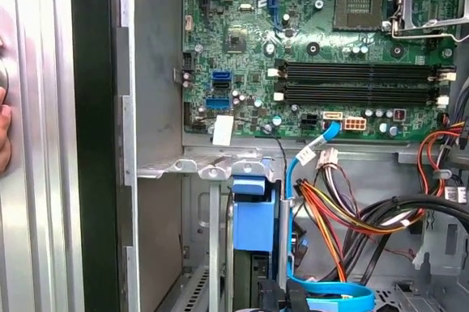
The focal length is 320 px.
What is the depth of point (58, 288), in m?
0.356
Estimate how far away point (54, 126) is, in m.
0.332
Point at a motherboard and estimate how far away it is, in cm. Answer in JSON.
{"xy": [292, 52], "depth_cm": 29.0}
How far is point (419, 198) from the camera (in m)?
0.249
